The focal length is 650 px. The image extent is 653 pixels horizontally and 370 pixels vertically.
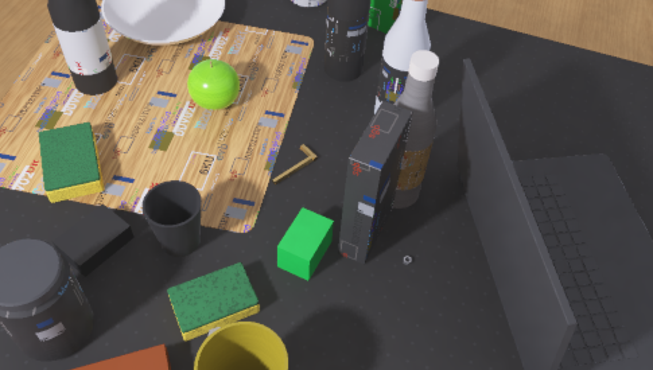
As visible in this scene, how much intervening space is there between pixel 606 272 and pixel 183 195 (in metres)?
0.521

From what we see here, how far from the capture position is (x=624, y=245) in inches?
32.17

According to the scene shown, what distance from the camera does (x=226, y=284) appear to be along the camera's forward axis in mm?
746

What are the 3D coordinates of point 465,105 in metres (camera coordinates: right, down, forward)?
(0.164, -0.094, 0.764)

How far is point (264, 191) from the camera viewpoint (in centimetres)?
85.7

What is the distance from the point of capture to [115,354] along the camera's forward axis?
719mm

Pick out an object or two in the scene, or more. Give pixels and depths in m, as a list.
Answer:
- bottle (348, 11): 0.886 m
- jar (37, 299): 0.618 m
- box (373, 180): 0.668 m

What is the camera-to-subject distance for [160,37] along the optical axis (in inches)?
40.33

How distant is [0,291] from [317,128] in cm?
46.0

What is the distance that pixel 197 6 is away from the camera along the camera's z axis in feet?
3.514

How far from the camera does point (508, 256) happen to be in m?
0.696

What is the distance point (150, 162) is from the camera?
2.883 feet

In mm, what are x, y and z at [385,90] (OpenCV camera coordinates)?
(81, -129, 886)

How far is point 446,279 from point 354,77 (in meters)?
0.357
